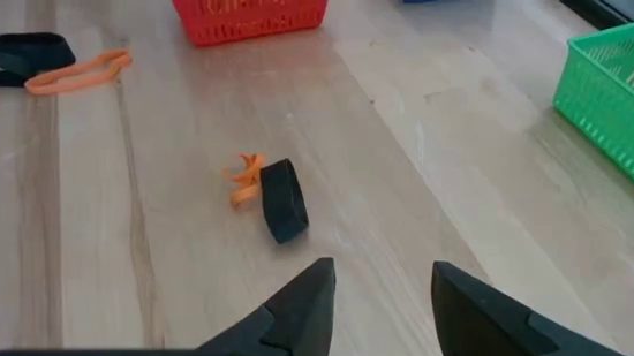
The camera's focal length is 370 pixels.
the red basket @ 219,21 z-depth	12.9 inches.
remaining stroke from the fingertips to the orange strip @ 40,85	8.4 inches.
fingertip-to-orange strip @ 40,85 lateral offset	Left by 10.2 inches.
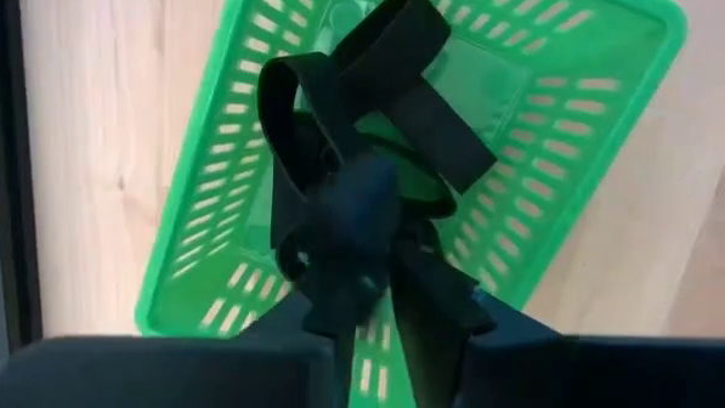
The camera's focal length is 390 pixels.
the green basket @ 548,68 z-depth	5.7 inches.
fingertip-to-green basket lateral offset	Right by 2.6 inches.
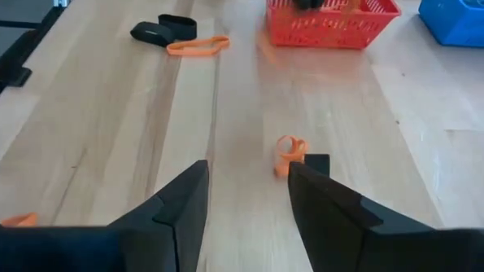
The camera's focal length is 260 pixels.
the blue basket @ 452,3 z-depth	12.9 inches.
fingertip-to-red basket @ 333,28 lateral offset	Right by 4.7 inches.
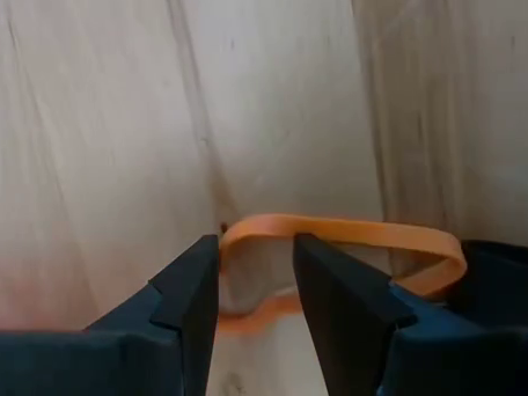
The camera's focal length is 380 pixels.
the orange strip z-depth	4.0 inches.
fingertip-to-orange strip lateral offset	Right by 1.2 inches.
